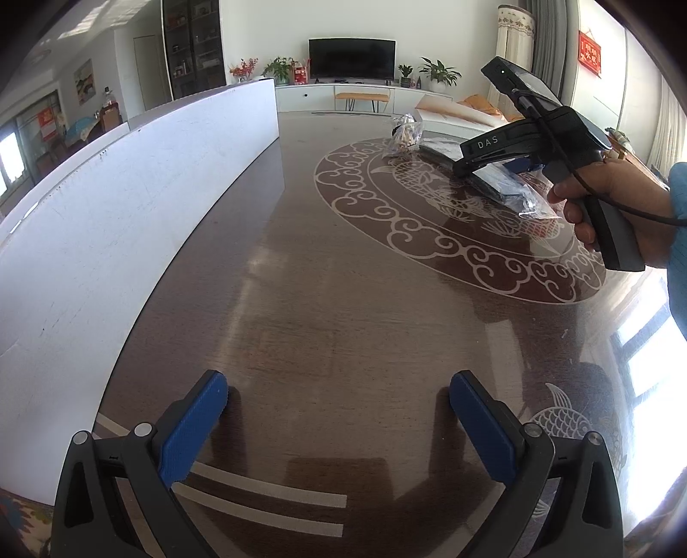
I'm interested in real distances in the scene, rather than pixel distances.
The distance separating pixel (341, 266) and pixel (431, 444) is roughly 4.4 inches.
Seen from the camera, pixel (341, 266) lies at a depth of 6.4 inches.
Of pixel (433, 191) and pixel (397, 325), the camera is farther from pixel (433, 191).
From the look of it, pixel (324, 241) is 7.1 inches from the camera.
